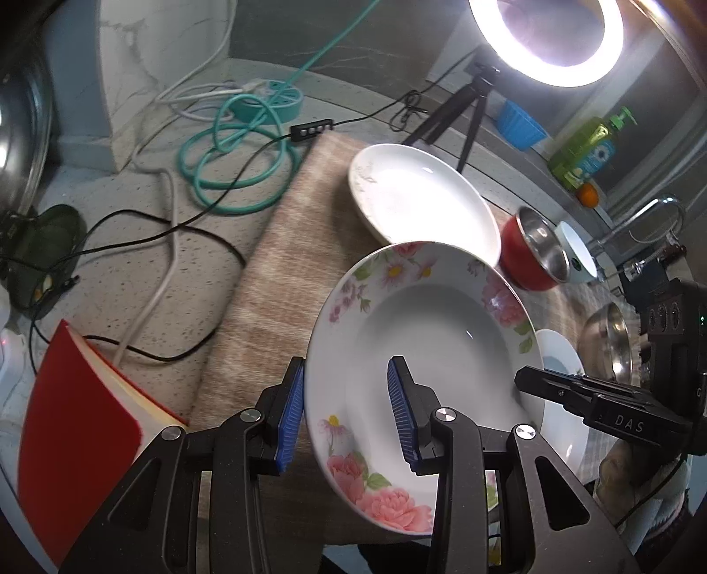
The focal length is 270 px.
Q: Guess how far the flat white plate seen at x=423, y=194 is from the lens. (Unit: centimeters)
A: Approximately 29.9 centimeters.
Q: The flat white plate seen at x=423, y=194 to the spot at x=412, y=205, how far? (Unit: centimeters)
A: approx 2.9 centimeters
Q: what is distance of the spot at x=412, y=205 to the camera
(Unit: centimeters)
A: That's 28.7 centimeters.
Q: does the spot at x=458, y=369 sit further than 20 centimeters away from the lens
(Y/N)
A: N
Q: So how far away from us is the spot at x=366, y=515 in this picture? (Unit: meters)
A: Maybe 0.091 meters.
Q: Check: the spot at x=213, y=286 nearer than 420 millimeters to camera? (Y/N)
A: Y
